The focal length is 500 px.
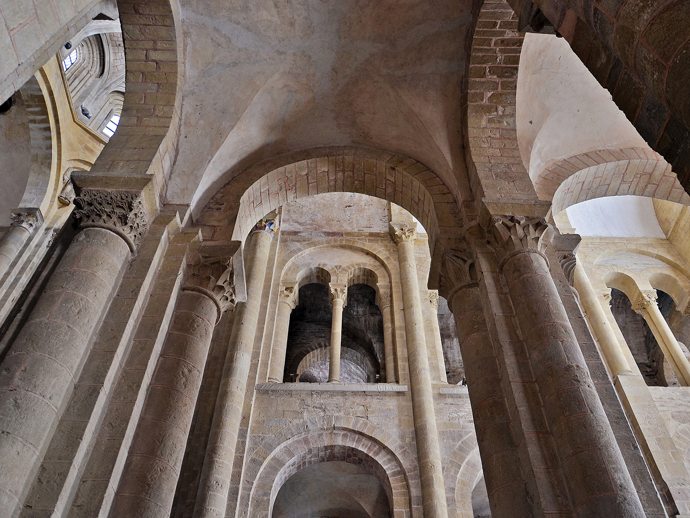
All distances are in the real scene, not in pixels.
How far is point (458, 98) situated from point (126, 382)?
466 cm

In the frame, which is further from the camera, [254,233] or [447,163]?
[254,233]

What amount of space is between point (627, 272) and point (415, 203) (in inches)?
326

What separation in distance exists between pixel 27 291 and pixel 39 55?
1.79 meters

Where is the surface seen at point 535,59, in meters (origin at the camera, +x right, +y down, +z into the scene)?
(2.28, -2.38, 6.00)

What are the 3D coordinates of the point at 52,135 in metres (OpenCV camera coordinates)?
(-5.64, -2.38, 9.55)

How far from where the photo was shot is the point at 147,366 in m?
3.65

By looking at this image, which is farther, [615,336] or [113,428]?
[615,336]

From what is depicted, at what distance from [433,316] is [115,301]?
333 inches

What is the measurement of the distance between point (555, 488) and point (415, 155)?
416cm

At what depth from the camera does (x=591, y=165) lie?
21.2 feet

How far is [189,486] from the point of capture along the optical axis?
24.3ft

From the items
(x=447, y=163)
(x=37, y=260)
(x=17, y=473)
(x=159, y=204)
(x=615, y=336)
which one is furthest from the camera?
(x=615, y=336)

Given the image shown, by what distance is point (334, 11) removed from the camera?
578 cm

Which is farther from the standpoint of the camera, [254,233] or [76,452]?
[254,233]

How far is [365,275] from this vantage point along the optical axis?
41.7 feet

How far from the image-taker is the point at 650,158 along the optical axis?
6.50 m

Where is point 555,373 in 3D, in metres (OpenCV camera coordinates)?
(1.50, 0.82, 3.58)

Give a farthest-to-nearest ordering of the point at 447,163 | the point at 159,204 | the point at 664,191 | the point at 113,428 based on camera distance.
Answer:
the point at 664,191
the point at 447,163
the point at 159,204
the point at 113,428

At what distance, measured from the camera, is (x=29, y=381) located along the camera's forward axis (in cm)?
291

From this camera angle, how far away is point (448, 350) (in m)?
16.3

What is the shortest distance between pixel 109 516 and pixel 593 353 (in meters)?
3.60

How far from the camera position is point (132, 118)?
16.6 feet
